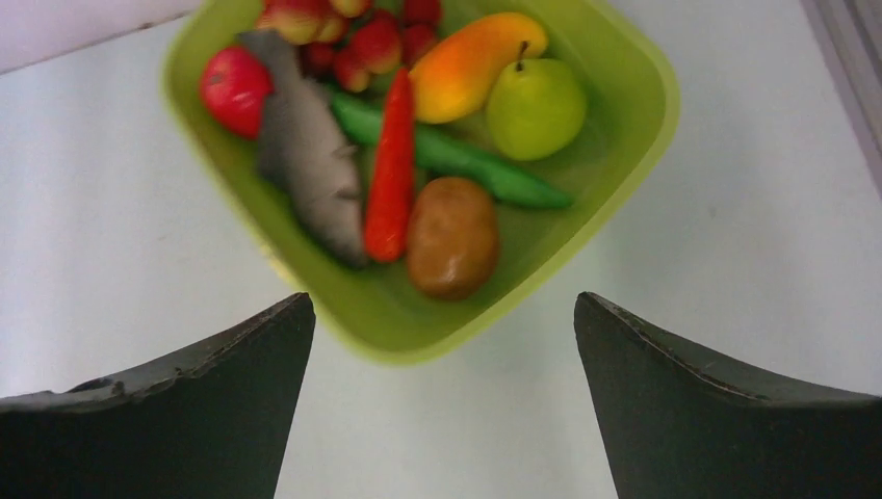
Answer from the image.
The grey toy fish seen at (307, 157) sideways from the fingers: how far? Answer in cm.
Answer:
left: 10.8
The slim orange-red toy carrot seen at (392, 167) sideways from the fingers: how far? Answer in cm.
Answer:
left: 3.9
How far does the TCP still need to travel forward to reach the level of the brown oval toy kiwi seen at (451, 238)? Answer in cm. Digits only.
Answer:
11.7
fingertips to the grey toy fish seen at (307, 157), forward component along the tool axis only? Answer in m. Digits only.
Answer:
0.199
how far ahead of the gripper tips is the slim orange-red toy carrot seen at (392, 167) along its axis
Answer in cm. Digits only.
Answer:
18.2
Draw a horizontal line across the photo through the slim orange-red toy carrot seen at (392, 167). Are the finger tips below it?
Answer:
yes
